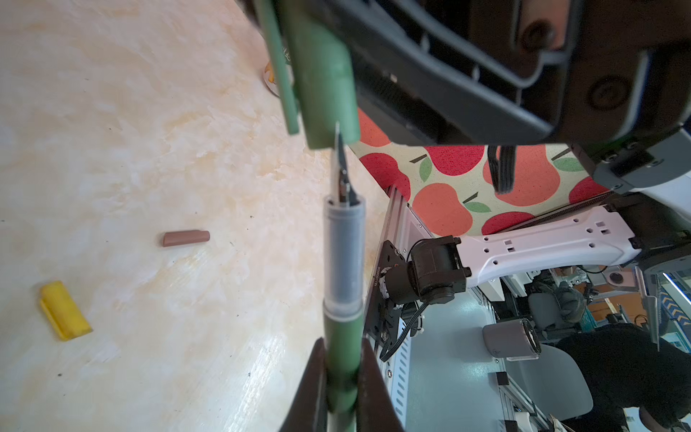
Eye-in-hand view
The distance from the brown cap at (185, 238) to the yellow cap at (64, 310) is 9 cm.
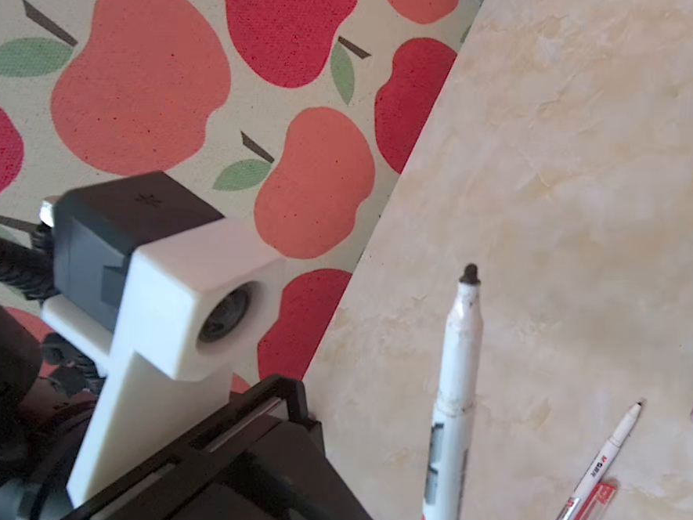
The distance from pixel (279, 211) to the red cap at (597, 504) is 52 cm.
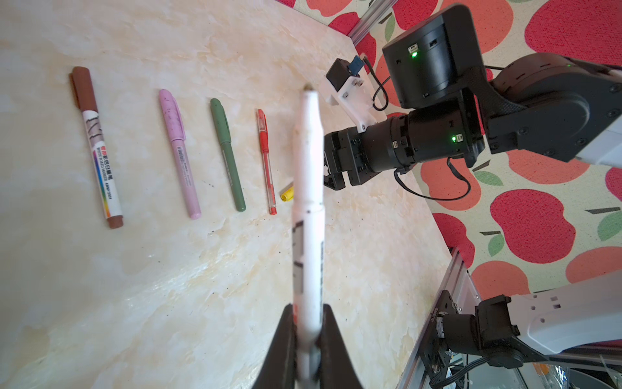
The distance from pixel (112, 40) to the white pen at (308, 202) is 31 cm.
